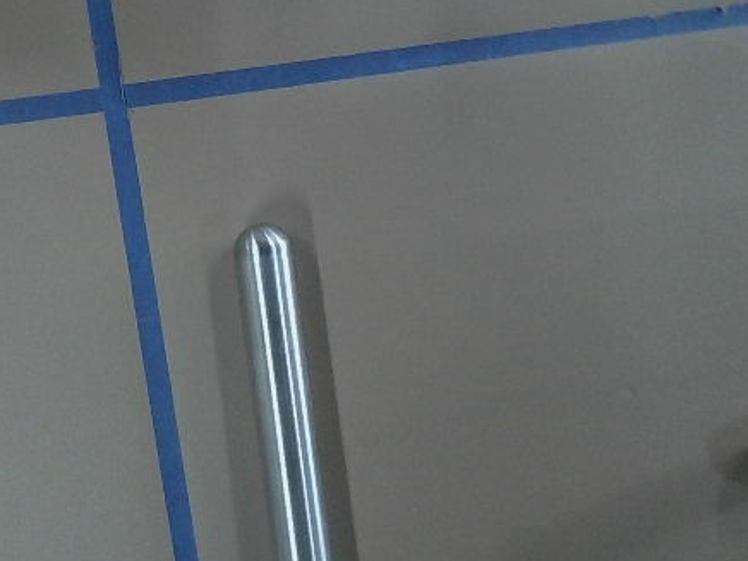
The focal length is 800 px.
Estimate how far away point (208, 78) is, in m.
0.328
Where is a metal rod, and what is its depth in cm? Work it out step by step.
Position in the image: (266, 283)
Edge pixels: (263, 434), (313, 427)
Size in pixels = √((313 - 263)² + (434 - 427)²) = 50 px
True size ≈ 2.1 cm
Distance from the camera = focal length · true size / size in pixels = 800 · 2.1 / 50 = 33.6 cm
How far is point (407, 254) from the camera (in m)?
0.341
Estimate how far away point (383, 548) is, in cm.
34.9
